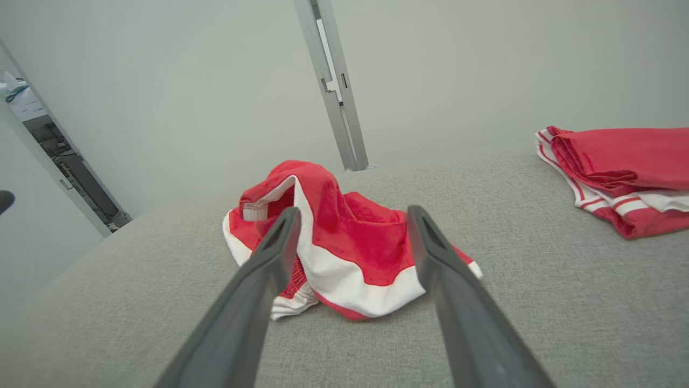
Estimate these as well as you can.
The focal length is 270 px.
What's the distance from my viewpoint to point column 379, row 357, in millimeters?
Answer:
189 mm
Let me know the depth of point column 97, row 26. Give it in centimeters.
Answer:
70.6 cm
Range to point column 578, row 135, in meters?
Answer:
0.296 m
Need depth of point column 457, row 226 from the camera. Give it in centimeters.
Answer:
27.5 cm
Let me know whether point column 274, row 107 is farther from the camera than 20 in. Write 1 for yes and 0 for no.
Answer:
1
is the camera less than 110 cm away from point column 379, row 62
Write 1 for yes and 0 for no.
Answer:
1
